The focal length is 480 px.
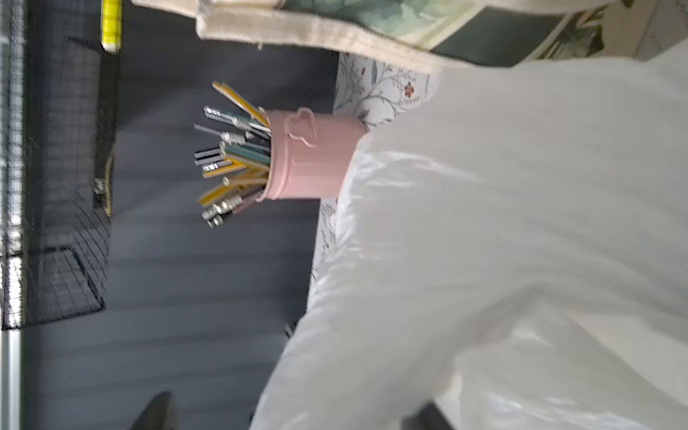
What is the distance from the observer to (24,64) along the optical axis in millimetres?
458

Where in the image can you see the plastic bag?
[669, 214]

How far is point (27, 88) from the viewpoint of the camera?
47.4 centimetres

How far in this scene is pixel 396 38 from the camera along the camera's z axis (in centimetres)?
20.2

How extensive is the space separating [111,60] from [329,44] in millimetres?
283

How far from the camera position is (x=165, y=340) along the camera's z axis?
0.665 metres

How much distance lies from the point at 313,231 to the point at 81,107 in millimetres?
352

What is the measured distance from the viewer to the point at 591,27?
0.858 ft

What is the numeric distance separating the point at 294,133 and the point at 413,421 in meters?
0.401

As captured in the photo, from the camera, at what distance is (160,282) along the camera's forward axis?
634mm

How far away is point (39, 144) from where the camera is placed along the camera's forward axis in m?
0.502

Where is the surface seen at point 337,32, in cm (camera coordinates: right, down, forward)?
(-0.4, -7.0, 18.7)

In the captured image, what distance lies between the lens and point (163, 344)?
665mm

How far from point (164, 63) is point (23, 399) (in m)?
0.439

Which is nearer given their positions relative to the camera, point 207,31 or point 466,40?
point 207,31

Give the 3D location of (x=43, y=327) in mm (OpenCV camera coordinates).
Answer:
(-379, 131, 583)

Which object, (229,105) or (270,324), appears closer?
(229,105)
